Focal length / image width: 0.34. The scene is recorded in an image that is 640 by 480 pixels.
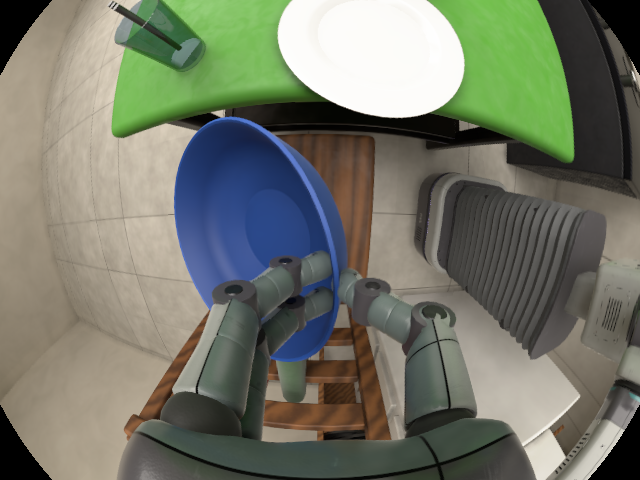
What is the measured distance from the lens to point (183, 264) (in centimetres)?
119.2

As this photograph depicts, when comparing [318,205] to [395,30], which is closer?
[318,205]

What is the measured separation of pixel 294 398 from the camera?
1.141 ft

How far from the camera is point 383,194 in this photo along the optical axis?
104.8cm

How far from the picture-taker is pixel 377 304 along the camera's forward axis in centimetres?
9.1

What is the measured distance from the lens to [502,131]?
24.2cm

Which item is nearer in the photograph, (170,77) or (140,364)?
(170,77)

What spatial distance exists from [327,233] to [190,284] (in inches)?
57.06

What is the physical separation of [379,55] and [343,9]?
96mm

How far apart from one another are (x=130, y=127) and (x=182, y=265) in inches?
45.84

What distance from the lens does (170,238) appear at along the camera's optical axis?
114.0cm

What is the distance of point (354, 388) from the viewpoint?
1.298m

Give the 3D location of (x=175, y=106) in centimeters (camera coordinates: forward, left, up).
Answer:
(22.9, 21.5, 19.9)

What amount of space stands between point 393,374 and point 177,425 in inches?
33.93

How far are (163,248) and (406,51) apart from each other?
152.6cm

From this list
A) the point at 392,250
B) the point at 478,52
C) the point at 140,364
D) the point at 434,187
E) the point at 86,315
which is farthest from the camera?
the point at 86,315

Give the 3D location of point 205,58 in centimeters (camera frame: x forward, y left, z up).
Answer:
(20.5, 16.7, 26.4)

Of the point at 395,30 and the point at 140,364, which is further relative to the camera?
the point at 140,364

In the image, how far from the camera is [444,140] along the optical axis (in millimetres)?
725

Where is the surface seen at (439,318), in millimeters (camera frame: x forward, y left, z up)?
(71, -46, -30)

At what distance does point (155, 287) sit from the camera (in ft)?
4.136

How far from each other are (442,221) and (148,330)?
92.55 inches

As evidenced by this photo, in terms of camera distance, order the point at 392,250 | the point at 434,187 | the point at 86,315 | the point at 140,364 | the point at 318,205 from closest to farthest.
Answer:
the point at 318,205
the point at 434,187
the point at 392,250
the point at 140,364
the point at 86,315
